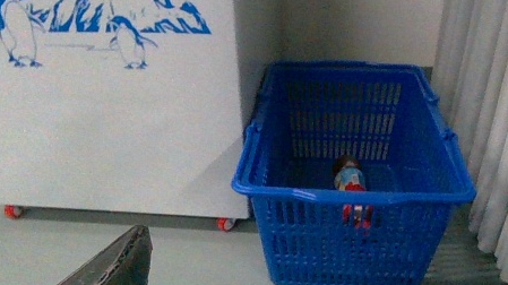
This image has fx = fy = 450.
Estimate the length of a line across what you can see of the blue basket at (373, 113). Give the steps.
Real size ≈ 33.3 cm
Edge pixels: (237, 169), (472, 183)
Size in the image = √((472 − 237)² + (183 − 169)²) = 235 px
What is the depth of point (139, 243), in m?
0.095
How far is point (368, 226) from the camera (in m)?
0.695
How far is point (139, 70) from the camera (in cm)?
72.1
